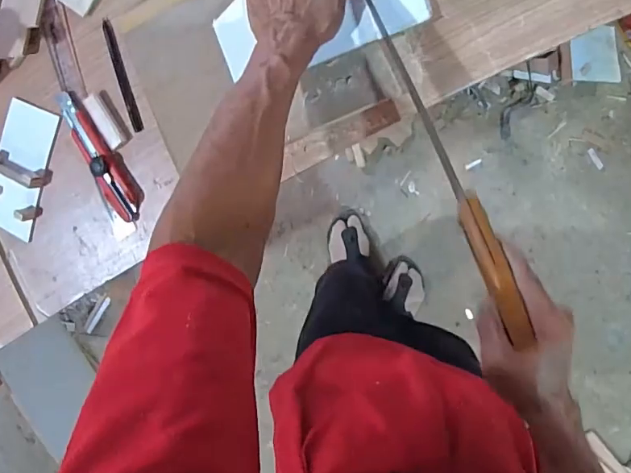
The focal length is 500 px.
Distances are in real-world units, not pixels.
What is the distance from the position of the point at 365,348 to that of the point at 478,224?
279 mm

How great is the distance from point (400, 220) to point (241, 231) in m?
0.985

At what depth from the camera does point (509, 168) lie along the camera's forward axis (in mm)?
1204

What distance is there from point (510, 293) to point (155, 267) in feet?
0.828

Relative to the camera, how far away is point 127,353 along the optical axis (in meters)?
0.228

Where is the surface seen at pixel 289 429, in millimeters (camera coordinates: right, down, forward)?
(-33, 207, 506)

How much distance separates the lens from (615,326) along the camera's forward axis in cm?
124.6

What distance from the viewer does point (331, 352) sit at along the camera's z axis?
0.605 metres

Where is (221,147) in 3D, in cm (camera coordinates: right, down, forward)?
(-6.2, -5.6, 31.4)

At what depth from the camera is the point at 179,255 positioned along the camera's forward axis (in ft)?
0.879

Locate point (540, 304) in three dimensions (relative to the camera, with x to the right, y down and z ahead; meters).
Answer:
(0.168, 0.054, 0.346)

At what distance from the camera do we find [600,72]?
41.92 inches

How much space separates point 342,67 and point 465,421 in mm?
374

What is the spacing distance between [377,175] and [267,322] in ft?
1.606

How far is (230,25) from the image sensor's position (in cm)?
44.2

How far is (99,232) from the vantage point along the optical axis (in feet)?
1.741

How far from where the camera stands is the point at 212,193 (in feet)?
0.960

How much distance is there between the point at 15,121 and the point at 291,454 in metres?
0.496
